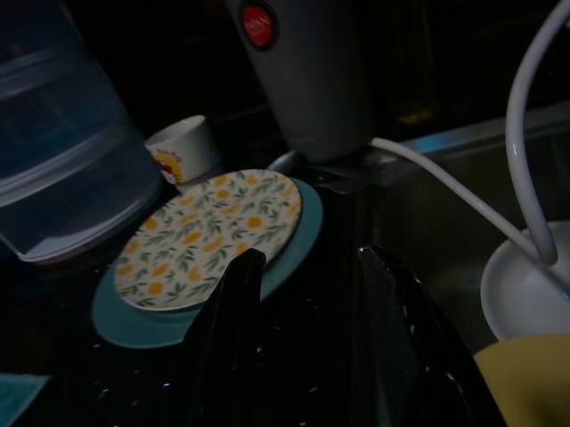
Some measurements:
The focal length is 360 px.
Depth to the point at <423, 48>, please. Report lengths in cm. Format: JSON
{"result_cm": 36.1}
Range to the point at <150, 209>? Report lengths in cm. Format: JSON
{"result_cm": 47.2}
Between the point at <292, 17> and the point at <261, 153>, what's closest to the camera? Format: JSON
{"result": "point at <292, 17>"}
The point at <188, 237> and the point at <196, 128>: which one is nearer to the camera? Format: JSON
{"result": "point at <188, 237>"}
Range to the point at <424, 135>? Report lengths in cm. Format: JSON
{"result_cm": 39.4}
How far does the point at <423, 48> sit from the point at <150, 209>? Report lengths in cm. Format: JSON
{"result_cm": 37.4}
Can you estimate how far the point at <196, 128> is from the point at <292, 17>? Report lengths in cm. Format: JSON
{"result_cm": 17.2}
